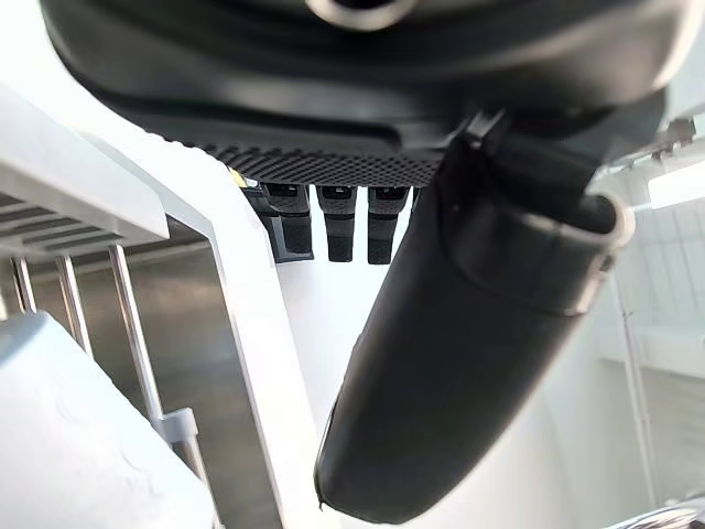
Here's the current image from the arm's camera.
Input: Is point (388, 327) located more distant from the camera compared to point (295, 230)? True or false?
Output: false
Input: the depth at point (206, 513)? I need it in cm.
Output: Approximately 16.0 cm.
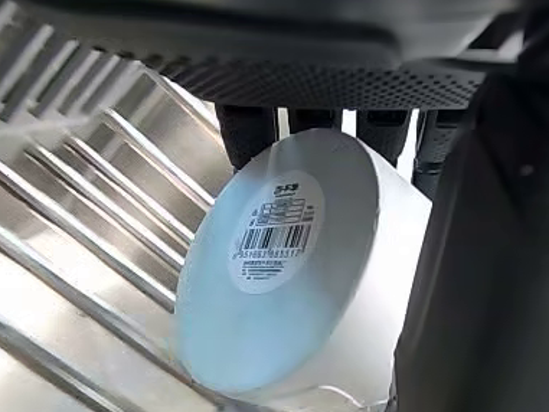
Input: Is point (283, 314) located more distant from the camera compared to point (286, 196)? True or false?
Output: false
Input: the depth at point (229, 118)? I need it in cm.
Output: Approximately 13.0 cm.
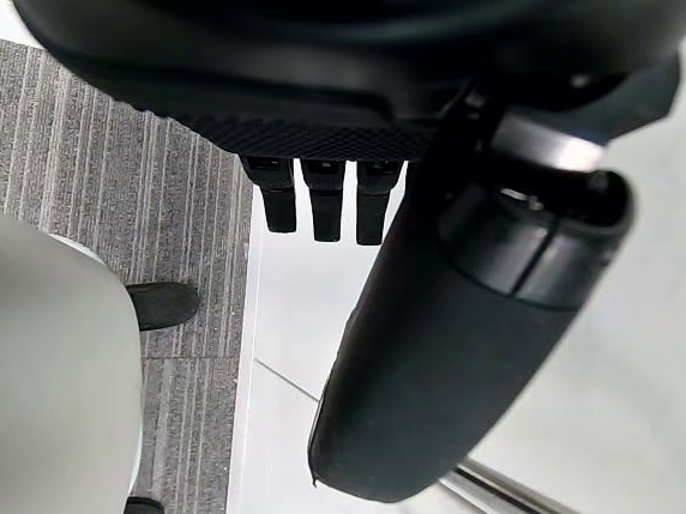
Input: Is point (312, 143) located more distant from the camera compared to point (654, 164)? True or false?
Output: false
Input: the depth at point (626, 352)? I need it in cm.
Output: Approximately 10.8 cm.
